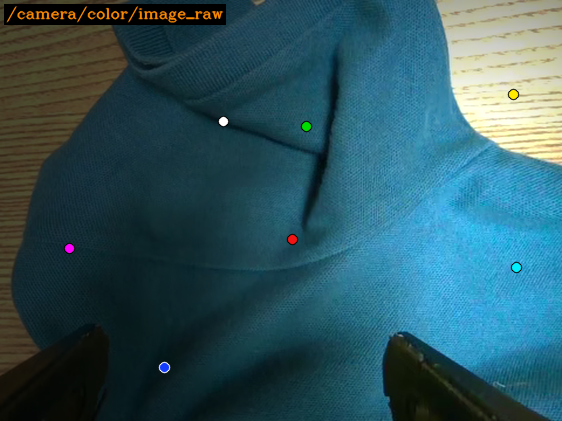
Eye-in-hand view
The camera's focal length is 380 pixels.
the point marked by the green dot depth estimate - 164 millimetres
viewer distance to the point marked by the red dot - 171 millimetres
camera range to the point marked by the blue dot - 167 millimetres
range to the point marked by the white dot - 164 millimetres
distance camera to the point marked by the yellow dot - 181 millimetres
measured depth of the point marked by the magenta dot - 147 millimetres
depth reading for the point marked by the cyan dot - 174 millimetres
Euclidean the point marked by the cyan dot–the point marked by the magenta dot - 190 millimetres
